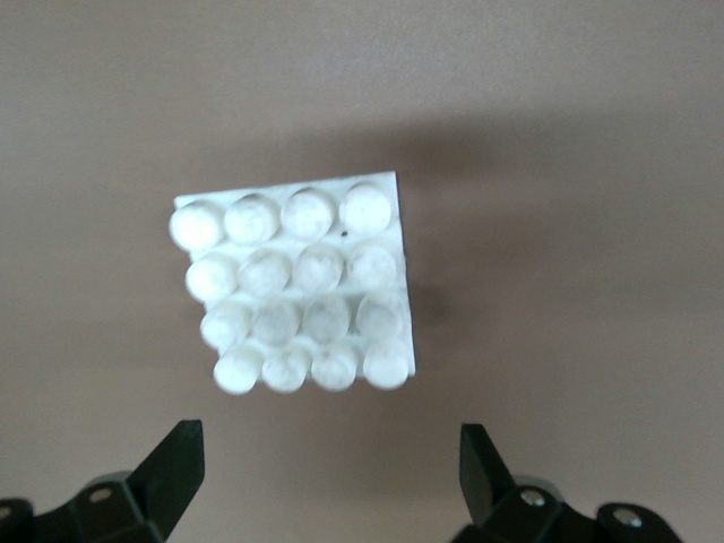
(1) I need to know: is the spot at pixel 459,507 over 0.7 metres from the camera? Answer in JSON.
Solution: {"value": false}
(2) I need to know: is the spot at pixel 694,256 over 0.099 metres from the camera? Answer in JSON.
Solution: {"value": true}
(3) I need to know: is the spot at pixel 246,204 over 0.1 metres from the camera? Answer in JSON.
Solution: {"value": true}
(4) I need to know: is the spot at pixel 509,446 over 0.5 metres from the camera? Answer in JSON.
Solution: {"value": false}
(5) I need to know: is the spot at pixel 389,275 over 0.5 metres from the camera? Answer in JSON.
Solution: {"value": false}
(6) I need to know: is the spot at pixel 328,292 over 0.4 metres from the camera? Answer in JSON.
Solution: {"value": false}
